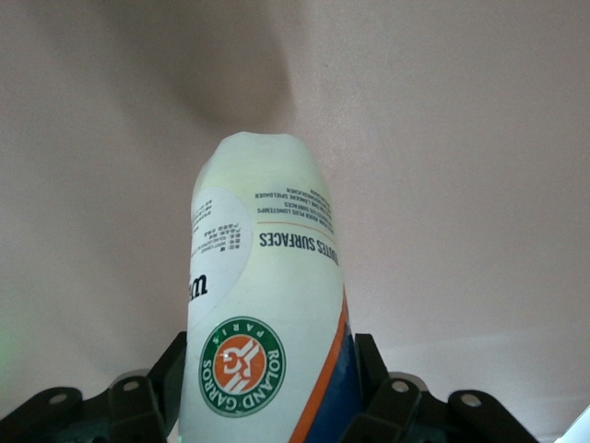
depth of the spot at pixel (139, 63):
220 mm
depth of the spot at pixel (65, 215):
289 mm
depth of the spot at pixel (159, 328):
399 mm
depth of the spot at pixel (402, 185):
295 mm
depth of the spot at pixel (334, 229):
154 mm
